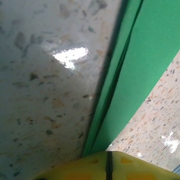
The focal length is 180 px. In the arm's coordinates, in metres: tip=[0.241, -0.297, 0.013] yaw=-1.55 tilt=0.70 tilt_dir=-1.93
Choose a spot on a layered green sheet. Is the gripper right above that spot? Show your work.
Layered green sheet: pixel (153, 52)
Going straight down, the gripper lands at: (104, 154)
Offset right in the picture ≈ 0.022 m
Offset up in the picture ≈ 0.054 m
Picture right, in the arm's axes = (cos(yaw), sin(yaw)) = (cos(-1.55), sin(-1.55)) = (0.021, -1.000)
Picture up, in the arm's axes = (-sin(yaw), cos(yaw)) = (1.000, 0.021)
Move = offset right × picture right + offset up × picture up = 0.022 × (0.021, -1.000) + 0.054 × (1.000, 0.021) = (0.054, -0.021) m
Target = tip + move = (0.241, -0.297) + (0.054, -0.021) = (0.295, -0.318) m
Length of the move = √(0.054² + (-0.021)²) = 0.058 m
Lined up (within 0.02 m)? 0.058 ≥ 0.02, so no
